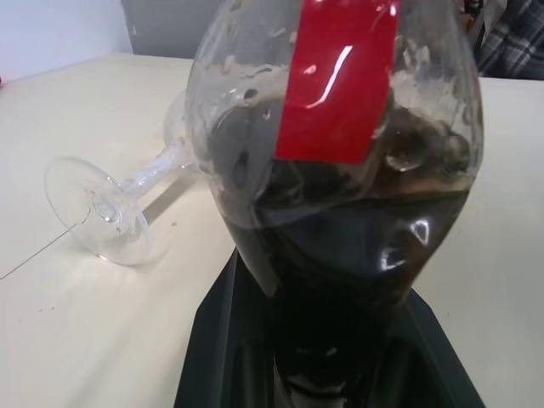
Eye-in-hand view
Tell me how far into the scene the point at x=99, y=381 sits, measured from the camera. 5.6 in.
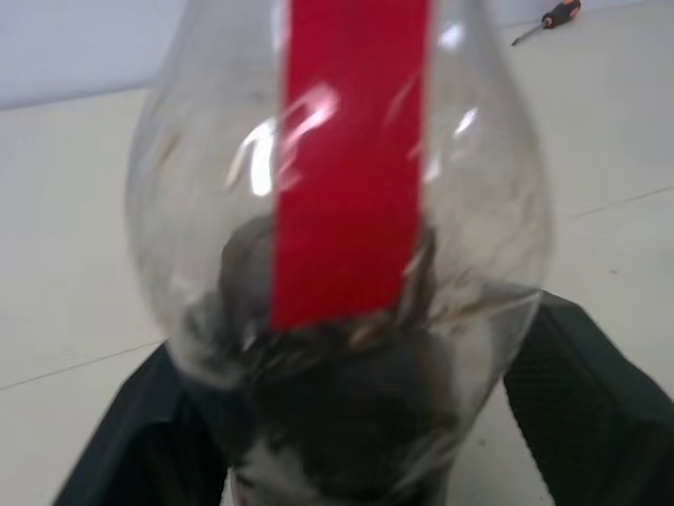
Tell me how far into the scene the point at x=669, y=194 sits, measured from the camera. 8.5 in.
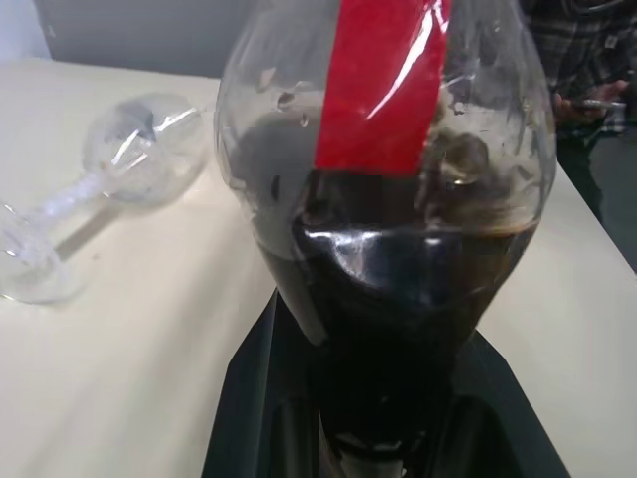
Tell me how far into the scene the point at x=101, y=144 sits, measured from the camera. 9.6 in.
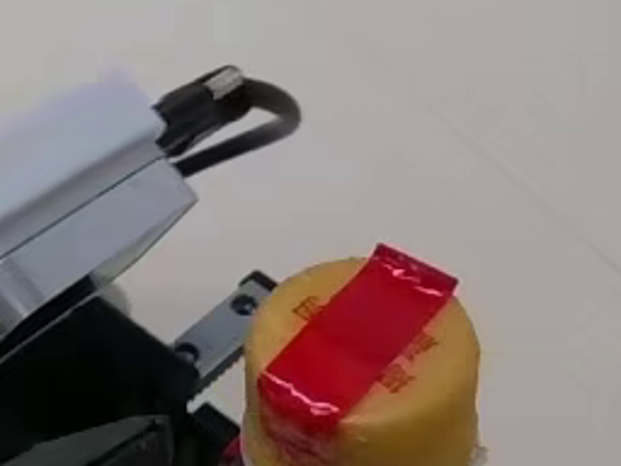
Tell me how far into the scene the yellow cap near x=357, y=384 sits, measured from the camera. 4.1 in.
